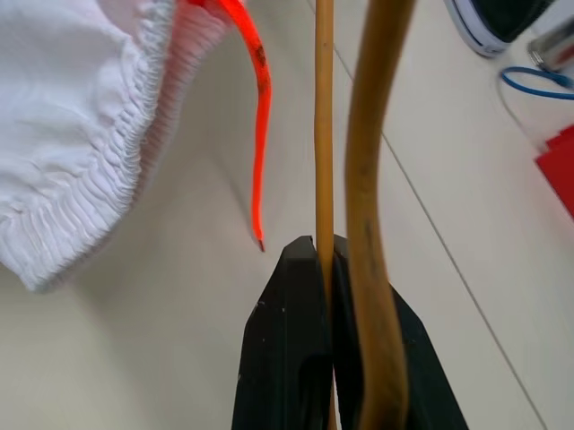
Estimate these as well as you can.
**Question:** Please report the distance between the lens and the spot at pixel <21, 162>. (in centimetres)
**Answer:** It's 9.7 cm away.

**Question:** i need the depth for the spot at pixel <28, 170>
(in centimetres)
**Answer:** 9.7 cm.

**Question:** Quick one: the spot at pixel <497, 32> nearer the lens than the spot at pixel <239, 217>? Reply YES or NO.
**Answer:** NO.

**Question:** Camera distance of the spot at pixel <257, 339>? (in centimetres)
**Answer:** The camera is 6.3 cm from the spot at pixel <257, 339>.

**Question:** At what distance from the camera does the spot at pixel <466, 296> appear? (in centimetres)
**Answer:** 29.7 cm or so.

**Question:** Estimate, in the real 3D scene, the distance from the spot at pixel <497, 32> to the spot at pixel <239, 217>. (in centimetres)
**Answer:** I get 42.4 cm.

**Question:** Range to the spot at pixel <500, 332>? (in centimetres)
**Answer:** I'd estimate 30.2 cm.

